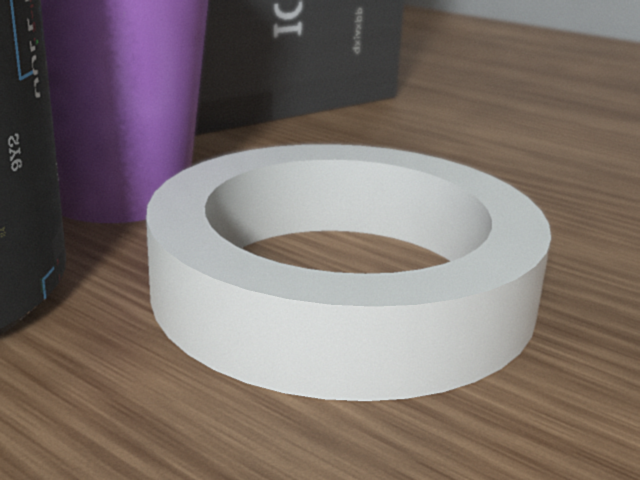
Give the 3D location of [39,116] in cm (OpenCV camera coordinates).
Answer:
(-6.6, -2.9, 19.2)

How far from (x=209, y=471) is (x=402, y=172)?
0.399 feet

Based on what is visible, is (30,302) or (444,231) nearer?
(30,302)

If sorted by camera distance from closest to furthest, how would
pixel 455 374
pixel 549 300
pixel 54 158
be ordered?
1. pixel 455 374
2. pixel 54 158
3. pixel 549 300

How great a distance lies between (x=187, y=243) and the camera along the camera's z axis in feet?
0.640

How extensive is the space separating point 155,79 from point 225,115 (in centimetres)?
10.7

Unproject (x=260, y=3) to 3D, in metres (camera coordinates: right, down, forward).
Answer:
(-0.025, -0.098, 0.341)

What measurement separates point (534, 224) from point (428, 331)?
55mm

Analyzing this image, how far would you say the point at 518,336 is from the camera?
0.648 feet

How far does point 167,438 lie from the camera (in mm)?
167

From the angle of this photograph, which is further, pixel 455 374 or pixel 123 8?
pixel 123 8

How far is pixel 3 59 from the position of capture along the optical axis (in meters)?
0.174

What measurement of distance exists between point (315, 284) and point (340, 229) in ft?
0.280

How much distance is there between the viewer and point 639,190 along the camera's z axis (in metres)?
0.308

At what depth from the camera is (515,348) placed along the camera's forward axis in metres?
0.198

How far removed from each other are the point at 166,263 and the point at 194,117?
0.089 meters

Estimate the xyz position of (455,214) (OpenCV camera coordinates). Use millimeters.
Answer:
(40, -7, 241)

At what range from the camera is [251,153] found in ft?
0.837

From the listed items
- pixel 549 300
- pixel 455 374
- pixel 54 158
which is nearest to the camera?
pixel 455 374

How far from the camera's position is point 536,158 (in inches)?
13.26

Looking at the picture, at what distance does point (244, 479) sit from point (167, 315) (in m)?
0.055

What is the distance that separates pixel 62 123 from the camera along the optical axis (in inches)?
9.63
